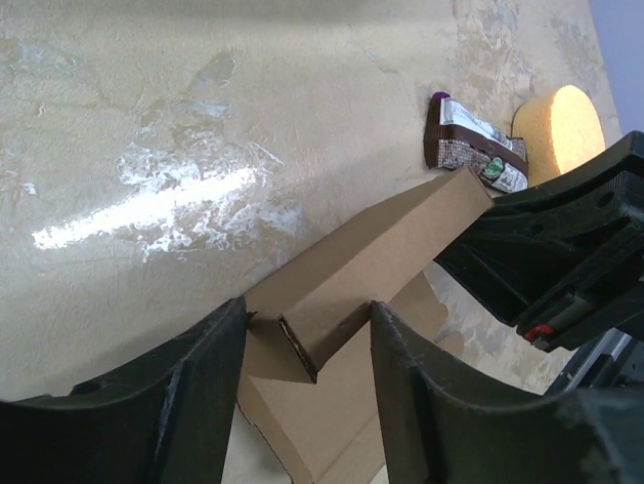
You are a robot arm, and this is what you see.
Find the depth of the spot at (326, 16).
The spot at (326, 16) sits about 0.261 meters away.
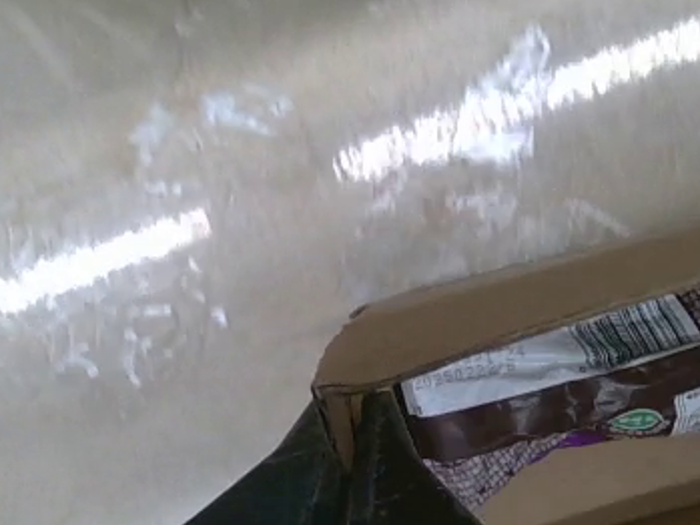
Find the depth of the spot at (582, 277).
The spot at (582, 277) sits about 0.116 meters away.
